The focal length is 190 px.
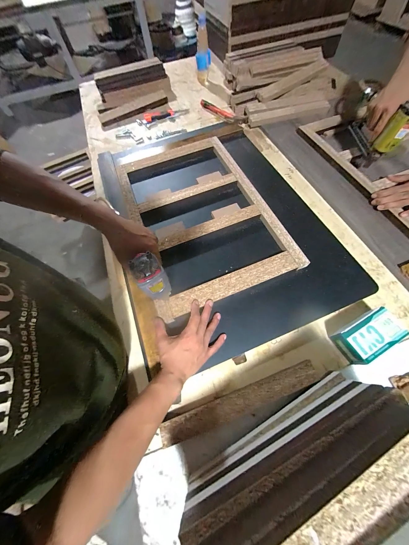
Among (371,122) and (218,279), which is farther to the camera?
(371,122)

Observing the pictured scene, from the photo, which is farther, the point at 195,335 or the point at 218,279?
the point at 218,279

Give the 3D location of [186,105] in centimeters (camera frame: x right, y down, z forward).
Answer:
(-8.2, -76.0, 86.8)

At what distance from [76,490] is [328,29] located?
184.2cm

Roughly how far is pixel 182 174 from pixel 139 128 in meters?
0.370

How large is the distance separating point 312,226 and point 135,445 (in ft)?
1.984

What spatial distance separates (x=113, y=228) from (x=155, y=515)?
1.559ft

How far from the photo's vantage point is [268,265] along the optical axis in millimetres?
456

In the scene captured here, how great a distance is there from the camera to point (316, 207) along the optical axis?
573 mm

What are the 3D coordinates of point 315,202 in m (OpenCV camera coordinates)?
(0.337, -0.213, 0.579)

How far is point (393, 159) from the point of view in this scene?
0.632 meters

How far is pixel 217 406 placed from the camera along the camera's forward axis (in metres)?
0.354

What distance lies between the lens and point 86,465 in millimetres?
225

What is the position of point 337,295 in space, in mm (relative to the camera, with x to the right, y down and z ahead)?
(304, 53, 435)

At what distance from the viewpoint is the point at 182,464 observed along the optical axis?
33.6 cm

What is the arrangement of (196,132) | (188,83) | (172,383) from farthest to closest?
1. (188,83)
2. (196,132)
3. (172,383)

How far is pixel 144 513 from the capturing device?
0.313m

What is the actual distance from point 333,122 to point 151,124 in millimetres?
712

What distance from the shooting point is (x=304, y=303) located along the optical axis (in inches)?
17.05

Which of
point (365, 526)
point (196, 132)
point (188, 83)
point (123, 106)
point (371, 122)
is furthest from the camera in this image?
point (188, 83)

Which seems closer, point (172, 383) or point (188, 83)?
point (172, 383)

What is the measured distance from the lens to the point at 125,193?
1.971ft

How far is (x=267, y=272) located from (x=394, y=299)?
0.297 metres
